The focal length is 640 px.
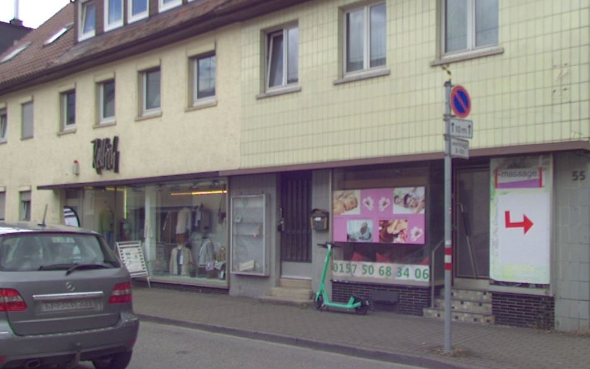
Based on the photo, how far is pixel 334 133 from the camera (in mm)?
11711

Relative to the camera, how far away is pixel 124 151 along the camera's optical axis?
640 inches

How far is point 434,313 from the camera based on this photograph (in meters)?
10.1

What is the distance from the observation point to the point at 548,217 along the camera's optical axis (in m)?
9.02

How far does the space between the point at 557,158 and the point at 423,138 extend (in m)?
2.17

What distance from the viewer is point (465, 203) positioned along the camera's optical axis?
1084 centimetres

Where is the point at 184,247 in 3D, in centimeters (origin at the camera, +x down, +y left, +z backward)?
(156, 280, -1604)

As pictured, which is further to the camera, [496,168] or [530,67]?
[496,168]

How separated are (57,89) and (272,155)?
9.22 meters

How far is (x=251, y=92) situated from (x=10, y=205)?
37.3 feet

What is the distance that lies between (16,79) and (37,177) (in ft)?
9.89

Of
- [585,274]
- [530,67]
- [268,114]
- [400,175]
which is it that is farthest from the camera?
[268,114]

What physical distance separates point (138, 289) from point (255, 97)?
7955 millimetres

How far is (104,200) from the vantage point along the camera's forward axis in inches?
707

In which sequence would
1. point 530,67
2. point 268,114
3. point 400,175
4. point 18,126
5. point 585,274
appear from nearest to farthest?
point 585,274 < point 530,67 < point 400,175 < point 268,114 < point 18,126

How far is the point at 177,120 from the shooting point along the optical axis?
582 inches

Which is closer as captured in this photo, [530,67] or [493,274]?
[530,67]

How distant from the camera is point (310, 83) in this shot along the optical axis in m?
12.2

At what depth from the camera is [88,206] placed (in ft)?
57.8

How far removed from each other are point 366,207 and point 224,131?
4066 millimetres

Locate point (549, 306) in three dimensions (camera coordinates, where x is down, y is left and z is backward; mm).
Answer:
(1682, -3589, -8964)

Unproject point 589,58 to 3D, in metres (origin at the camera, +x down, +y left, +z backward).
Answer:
(-1.68, -4.04, -8.90)

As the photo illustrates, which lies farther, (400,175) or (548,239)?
(400,175)
